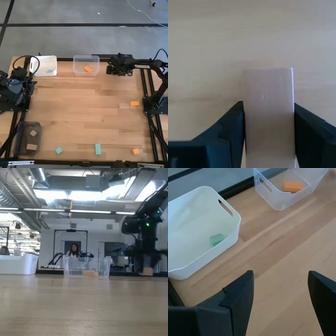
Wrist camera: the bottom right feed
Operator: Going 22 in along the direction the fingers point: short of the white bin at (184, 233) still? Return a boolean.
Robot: false
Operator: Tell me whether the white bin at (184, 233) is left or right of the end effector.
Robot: From what I can see, left.
